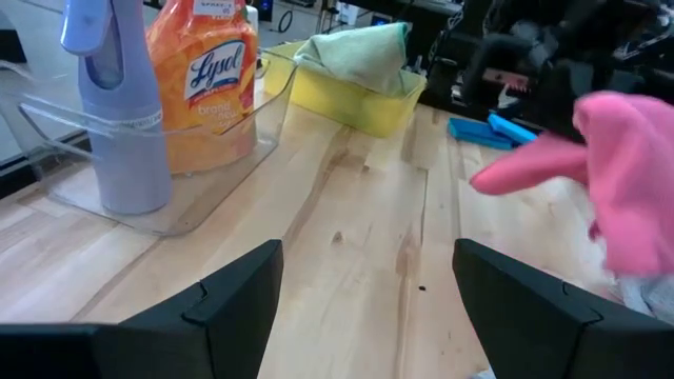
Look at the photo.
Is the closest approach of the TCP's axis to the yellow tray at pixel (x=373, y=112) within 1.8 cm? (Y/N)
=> N
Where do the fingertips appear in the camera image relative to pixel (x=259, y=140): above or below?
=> below
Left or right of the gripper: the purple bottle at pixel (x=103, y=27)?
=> left
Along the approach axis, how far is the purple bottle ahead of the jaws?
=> 12.7 cm
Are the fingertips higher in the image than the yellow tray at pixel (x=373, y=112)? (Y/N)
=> N
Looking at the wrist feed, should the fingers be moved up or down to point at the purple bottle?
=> up
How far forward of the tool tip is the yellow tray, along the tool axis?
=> 43.4 cm
